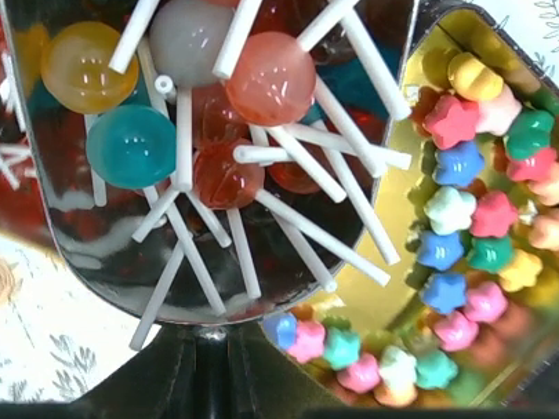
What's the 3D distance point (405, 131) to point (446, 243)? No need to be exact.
About 59 mm.
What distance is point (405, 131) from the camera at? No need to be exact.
Depth: 260 mm.
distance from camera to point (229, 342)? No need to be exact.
Estimated at 107 mm.
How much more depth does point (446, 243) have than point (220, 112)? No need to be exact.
Roughly 176 mm farther from the camera.
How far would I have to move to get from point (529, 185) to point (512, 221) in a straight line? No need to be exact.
Somewhere around 20 mm.
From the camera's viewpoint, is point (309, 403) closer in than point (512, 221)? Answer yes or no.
Yes.
